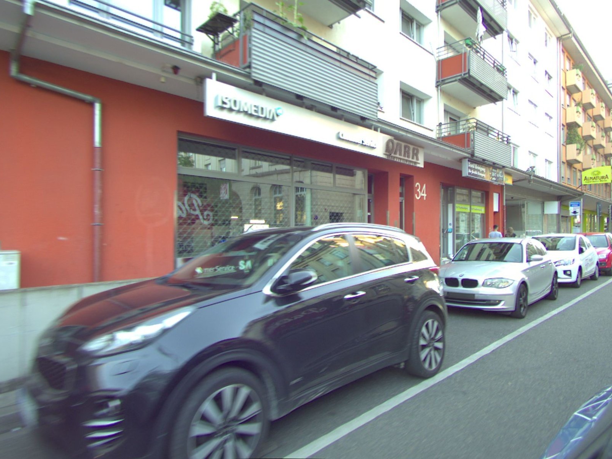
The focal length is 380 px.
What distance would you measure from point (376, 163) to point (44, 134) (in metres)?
8.83

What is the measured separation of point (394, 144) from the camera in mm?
10257

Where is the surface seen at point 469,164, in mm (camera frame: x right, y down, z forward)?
(5788, -2224, 13907)

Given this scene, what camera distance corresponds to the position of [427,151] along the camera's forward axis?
42.3ft

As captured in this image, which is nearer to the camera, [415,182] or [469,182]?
[415,182]

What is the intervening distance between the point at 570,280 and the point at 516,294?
5.44m

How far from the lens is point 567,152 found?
3022cm

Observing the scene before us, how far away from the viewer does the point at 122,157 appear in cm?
638

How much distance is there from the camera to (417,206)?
13.7 meters

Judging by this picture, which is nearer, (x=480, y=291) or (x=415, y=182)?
(x=480, y=291)

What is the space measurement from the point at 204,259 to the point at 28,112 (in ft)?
13.1

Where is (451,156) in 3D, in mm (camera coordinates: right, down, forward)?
(5215, -2529, 14041)

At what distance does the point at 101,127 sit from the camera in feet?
20.1

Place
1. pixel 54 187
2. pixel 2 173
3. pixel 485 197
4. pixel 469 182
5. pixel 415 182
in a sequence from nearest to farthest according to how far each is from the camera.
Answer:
1. pixel 2 173
2. pixel 54 187
3. pixel 415 182
4. pixel 469 182
5. pixel 485 197

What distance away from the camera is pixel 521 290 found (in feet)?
22.8

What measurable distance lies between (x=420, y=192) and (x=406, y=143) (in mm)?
3397

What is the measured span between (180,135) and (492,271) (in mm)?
6355

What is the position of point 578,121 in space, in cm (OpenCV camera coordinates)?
(2094, -802, 3069)

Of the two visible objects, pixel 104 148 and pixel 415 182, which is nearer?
pixel 104 148

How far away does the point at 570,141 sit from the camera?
30.6 meters

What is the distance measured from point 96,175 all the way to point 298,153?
16.3 feet

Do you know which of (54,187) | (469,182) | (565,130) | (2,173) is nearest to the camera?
(2,173)

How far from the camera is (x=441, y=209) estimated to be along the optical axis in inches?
591
